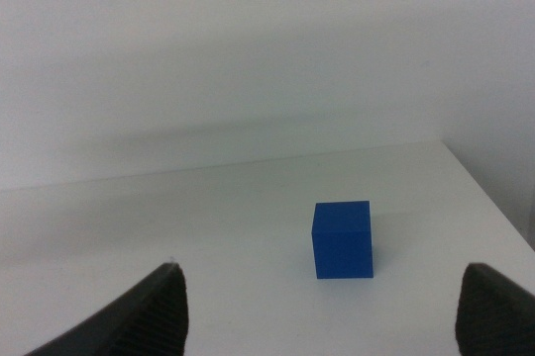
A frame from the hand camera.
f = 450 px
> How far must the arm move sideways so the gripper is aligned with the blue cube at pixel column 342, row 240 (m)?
Probably 0.031 metres to the right.
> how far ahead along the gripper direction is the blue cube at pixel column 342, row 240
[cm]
Approx. 23.0 centimetres.
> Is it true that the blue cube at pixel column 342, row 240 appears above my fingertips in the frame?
Yes.
